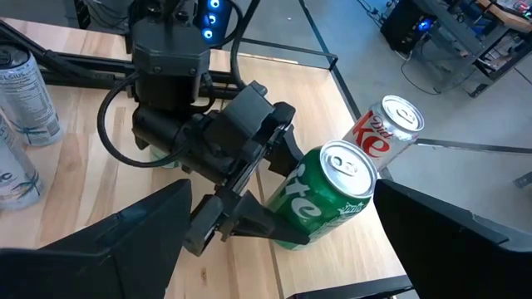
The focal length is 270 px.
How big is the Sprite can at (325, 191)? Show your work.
Actual span ≈ 8.9 cm
Edge pixels: (296, 227), (361, 149)
Apparent span = √((361 − 296)² + (227 − 149)²) = 102 px
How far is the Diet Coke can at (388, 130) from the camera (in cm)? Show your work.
Actual span ≈ 6.1 cm
Edge pixels: (367, 111), (406, 148)
Apparent span = √((406 − 367)² + (148 − 111)²) = 54 px
Distance from the camera = focal length × actual span / apparent span = 270 × 6.1 / 54 = 30.5 cm
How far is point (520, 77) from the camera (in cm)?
388.5
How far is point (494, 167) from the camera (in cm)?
234.3
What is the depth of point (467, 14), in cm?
288.5
